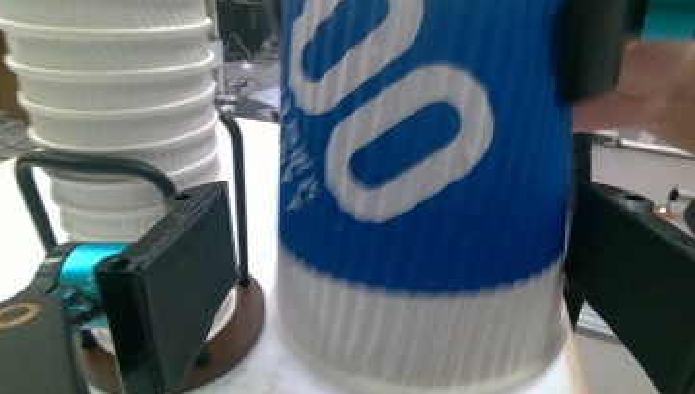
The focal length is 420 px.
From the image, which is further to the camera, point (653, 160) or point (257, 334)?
point (653, 160)

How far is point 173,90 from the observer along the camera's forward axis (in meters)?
0.174

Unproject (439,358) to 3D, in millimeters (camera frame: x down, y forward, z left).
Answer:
(32, 82, -18)

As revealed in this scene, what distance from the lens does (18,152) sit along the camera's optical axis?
1.902 metres

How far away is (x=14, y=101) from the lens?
7.201 feet

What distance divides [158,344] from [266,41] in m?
4.184

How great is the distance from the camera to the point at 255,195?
1.361 feet

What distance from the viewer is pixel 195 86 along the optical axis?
0.597 ft

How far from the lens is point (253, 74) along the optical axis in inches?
124.50

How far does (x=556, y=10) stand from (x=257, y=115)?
6.376 feet

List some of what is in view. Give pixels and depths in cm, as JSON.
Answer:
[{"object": "blue-and-white cup", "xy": [424, 175], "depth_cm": 7.5}]

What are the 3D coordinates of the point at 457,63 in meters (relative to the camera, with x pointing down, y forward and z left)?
(-0.022, 0.070, -0.018)

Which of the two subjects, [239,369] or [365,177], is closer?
[365,177]

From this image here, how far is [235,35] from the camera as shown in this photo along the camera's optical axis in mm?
3567

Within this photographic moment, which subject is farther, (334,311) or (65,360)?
(334,311)

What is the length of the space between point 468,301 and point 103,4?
15.5 centimetres

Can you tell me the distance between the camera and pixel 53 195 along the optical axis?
18.9cm
